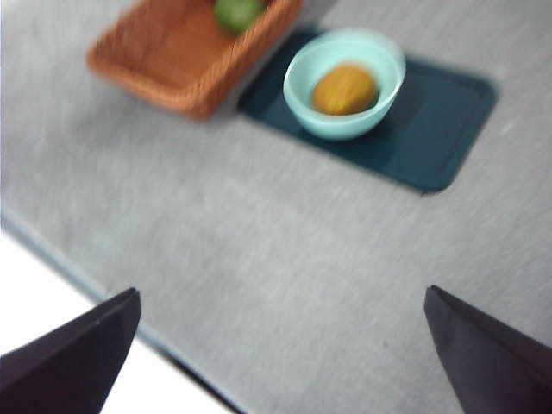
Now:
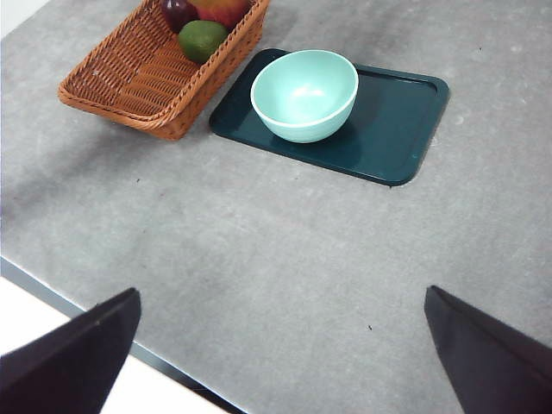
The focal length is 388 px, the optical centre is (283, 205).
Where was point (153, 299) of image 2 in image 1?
[166, 288]
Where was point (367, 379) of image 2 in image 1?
[377, 398]
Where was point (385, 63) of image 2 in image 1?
[431, 55]
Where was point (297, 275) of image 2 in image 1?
[315, 280]
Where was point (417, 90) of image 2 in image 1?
[463, 91]
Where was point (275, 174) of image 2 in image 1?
[301, 168]
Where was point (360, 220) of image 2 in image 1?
[387, 228]
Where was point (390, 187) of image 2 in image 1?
[421, 196]
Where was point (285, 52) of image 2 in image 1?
[323, 32]
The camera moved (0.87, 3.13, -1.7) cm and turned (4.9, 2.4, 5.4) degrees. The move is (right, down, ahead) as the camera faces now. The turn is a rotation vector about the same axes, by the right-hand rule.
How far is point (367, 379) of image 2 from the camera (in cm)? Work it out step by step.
Match in image 1: (377, 398)
Lens distortion: small
With the camera's turn undone = (377, 398) rotated by (-4.9, -2.4, -5.4) degrees = (384, 429)
Disparity in y = 429 - 379 = 50 px
Pixels from centre = 429 - 205 = 224 px
Depth = (focal length · move down - pixels from centre · move ahead) / disparity = (388 · 3.13 - 224 · (-1.7)) / 50 = (1214.44 - (-380.8)) / 50 = 1595.24 / 50 = 31.9 cm
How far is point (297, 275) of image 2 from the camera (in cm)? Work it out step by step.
Match in image 1: (315, 280)
Lens distortion: small
With the camera's turn undone = (315, 280) rotated by (-4.9, -2.4, -5.4) degrees = (308, 312)
Disparity in y = 312 - 275 = 37 px
Pixels from centre = 312 - 205 = 107 px
Depth = (focal length · move down - pixels from centre · move ahead) / disparity = (388 · 3.13 - 107 · (-1.7)) / 37 = (1214.44 - (-181.9)) / 37 = 1396.34 / 37 = 37.7 cm
